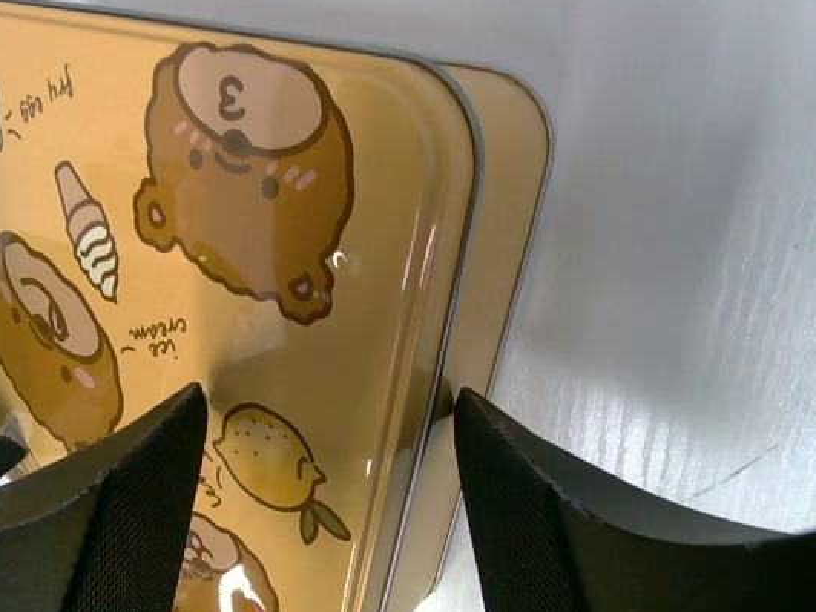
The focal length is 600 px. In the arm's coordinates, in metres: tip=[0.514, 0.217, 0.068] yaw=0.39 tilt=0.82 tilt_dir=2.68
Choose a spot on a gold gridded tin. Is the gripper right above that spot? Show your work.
Gold gridded tin: pixel (240, 212)
Going straight down, the gripper lands at: (328, 398)
Offset right in the picture ~ -0.011 m
Offset up in the picture ~ 0.046 m
Picture right, in the arm's axes = (cos(yaw), sin(yaw)) = (cos(0.39), sin(0.39)) = (0.925, 0.380)
Picture up, in the arm's axes = (-sin(yaw), cos(yaw)) = (-0.380, 0.925)
Move = offset right * picture right + offset up * picture up = -0.011 * (0.925, 0.380) + 0.046 * (-0.380, 0.925) = (-0.028, 0.038) m
New position = tip + move = (0.514, 0.217) + (-0.028, 0.038) = (0.486, 0.255) m
Distance to move = sqrt((-0.028)**2 + 0.038**2) = 0.047 m
Lined up (within 0.02 m)? 0.047 >= 0.02, so no
